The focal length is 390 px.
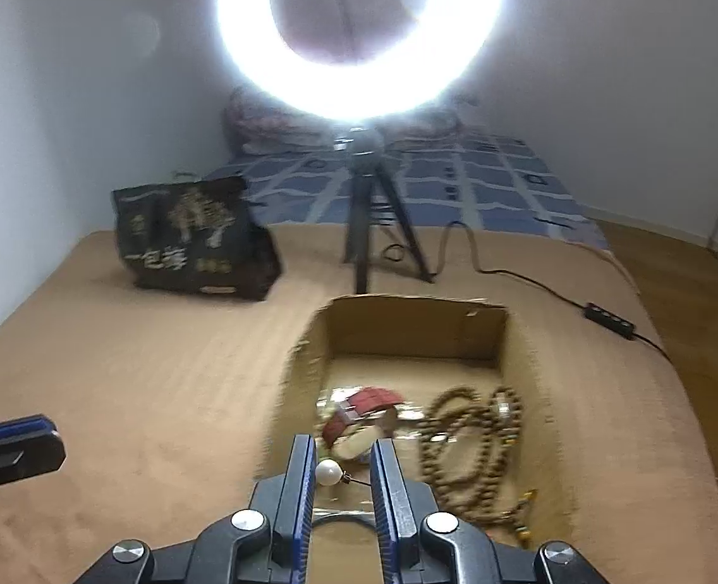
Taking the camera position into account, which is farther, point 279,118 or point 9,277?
point 279,118

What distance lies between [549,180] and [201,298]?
901 mm

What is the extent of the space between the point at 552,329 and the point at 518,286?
0.087m

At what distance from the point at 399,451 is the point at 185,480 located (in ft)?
0.546

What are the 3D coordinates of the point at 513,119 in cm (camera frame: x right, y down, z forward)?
(62.8, -71.8, 139.0)

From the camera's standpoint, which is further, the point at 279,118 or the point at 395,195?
the point at 279,118

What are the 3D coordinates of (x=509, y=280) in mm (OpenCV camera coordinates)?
(193, -18, 475)

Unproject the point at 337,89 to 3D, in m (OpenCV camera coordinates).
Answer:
(-0.018, -0.199, 0.344)

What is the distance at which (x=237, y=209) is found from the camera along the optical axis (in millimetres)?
411

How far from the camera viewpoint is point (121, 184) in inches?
29.42

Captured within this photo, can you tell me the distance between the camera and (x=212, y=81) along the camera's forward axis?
3.371ft

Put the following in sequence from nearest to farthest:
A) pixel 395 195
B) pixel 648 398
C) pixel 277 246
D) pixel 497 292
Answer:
pixel 648 398 → pixel 395 195 → pixel 497 292 → pixel 277 246

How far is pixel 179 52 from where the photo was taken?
84.6cm

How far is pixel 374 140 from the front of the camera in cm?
38.3

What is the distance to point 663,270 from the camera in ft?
3.870

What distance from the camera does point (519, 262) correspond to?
51.1cm

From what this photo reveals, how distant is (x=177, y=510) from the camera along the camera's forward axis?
0.747 feet

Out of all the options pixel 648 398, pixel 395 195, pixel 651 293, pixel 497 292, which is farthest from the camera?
pixel 651 293

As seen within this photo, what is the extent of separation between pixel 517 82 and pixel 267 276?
4.569 ft

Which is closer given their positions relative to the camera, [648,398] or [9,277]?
[648,398]

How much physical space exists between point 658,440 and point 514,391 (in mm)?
165

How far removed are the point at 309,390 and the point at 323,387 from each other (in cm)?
3.0

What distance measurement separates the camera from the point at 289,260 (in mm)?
532
